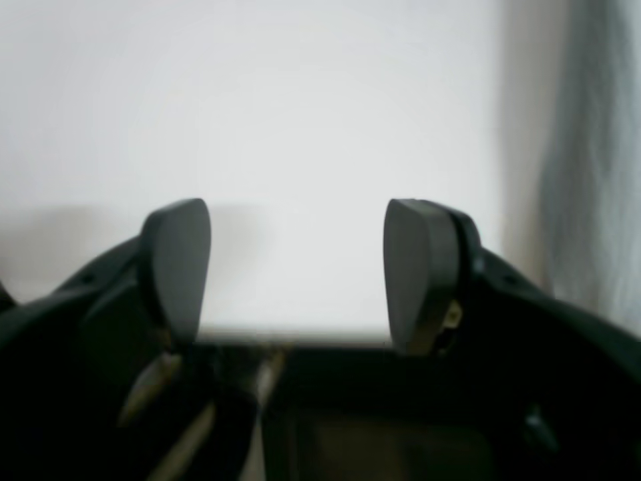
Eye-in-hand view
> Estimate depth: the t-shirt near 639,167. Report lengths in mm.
It's roughly 153 mm from the lens.
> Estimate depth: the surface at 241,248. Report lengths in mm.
It's roughly 205 mm from the lens.
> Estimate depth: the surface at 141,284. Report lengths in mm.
It's roughly 75 mm from the lens.
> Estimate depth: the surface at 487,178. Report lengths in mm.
It's roughly 169 mm from the lens.
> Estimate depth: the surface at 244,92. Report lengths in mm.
It's roughly 188 mm from the lens.
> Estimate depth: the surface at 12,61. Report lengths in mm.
It's roughly 216 mm from the lens.
